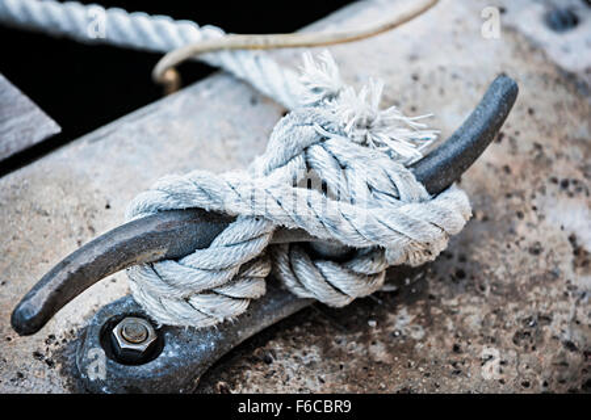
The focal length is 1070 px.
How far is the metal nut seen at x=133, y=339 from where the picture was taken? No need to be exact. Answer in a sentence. The distance from the camera to the metal nut seen at x=133, y=339 is 26 inches.
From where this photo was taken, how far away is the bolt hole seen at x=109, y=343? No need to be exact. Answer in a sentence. Seen from the camera, the bolt hole seen at x=109, y=343 lies at a depth of 26 inches.
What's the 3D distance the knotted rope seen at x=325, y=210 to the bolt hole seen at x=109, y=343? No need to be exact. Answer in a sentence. As the crow flies, the knotted rope seen at x=325, y=210 to the bolt hole seen at x=109, y=343 is 6 inches.
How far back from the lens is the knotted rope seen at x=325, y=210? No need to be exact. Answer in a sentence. The knotted rope seen at x=325, y=210 is at a depth of 25 inches.
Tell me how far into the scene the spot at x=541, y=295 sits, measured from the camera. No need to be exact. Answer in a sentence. Looking through the camera, the spot at x=541, y=295 is about 30 inches away.
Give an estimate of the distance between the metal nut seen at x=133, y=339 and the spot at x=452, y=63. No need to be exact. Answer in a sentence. The distance from the metal nut seen at x=133, y=339 to the spot at x=452, y=63 is 15 inches.
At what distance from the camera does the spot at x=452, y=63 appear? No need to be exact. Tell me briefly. The spot at x=452, y=63 sits 35 inches from the camera.
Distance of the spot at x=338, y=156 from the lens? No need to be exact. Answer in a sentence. The photo places the spot at x=338, y=156 at a depth of 26 inches.
